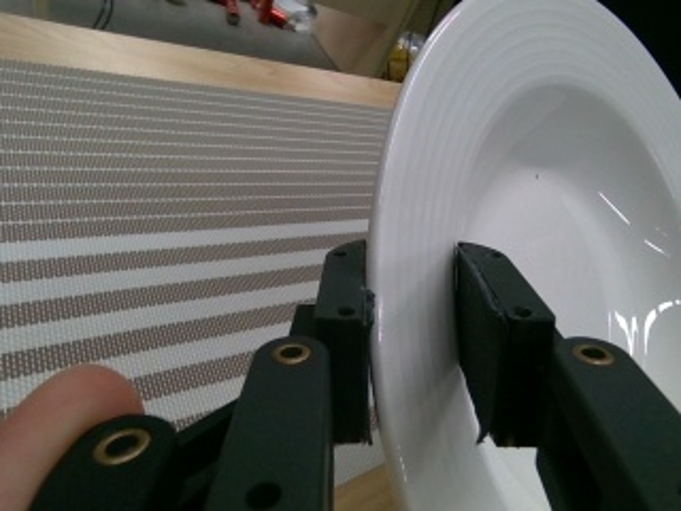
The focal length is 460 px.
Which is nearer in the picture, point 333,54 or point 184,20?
point 184,20

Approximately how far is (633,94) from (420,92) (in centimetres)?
11.9

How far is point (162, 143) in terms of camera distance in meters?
0.302

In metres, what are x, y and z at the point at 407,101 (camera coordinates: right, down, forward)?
(0.013, -0.031, 0.091)

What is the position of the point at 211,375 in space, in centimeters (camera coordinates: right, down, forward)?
(-5.7, 5.4, 21.0)

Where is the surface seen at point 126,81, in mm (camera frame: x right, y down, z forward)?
(-148, -120, 330)

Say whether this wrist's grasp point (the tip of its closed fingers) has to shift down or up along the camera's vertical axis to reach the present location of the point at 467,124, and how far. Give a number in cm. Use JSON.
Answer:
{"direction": "up", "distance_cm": 3.7}

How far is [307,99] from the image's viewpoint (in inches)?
16.53

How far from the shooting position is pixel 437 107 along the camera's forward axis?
0.096 metres

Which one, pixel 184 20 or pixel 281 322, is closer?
pixel 281 322

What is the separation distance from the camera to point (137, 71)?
343mm

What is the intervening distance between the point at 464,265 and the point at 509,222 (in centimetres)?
6.3

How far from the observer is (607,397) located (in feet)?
0.191

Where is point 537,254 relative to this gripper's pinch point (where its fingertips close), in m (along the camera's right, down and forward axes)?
(0.049, -0.008, 0.039)

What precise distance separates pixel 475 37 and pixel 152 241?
0.196 metres

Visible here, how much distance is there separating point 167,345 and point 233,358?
30 mm

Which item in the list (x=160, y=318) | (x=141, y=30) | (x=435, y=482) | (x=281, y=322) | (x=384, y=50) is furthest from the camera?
(x=384, y=50)

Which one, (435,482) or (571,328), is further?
(571,328)

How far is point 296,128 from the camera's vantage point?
379 mm

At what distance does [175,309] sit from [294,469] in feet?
0.619

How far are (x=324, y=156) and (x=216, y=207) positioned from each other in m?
0.117

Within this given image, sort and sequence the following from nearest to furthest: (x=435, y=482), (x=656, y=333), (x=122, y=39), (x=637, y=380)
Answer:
(x=637, y=380) → (x=435, y=482) → (x=656, y=333) → (x=122, y=39)

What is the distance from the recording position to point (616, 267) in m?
0.172

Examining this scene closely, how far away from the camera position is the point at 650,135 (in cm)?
16.8

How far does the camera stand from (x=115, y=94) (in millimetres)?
316

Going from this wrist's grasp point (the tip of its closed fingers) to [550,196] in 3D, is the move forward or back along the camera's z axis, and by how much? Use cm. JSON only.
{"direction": "forward", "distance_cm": 4.9}

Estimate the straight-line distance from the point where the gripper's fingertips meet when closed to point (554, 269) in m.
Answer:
0.072
